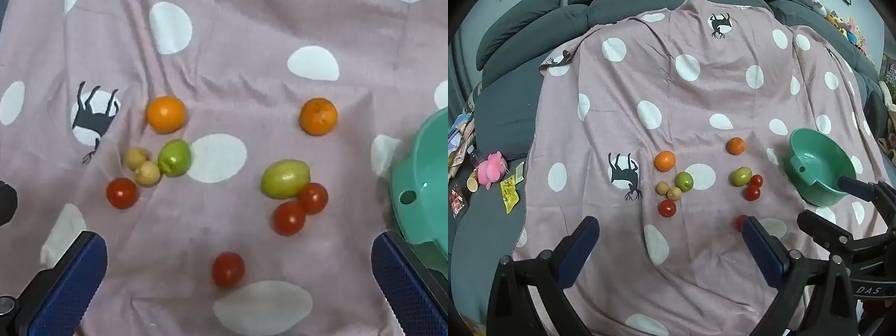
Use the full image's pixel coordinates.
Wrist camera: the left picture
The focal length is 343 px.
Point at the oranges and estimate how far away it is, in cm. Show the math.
Position in the image: (166, 114)
Edges: (145, 115), (186, 115)
Size in pixels = 186 − 145 = 41 px
Physical size ≈ 4.8 cm
Distance = focal length × physical size ÷ size in pixels = 343 × 4.8 ÷ 41 = 40.2 cm
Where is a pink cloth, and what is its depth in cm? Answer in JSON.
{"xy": [298, 7], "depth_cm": 40.2}
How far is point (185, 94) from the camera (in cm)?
41.9
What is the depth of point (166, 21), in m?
0.409
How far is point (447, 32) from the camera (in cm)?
38.5
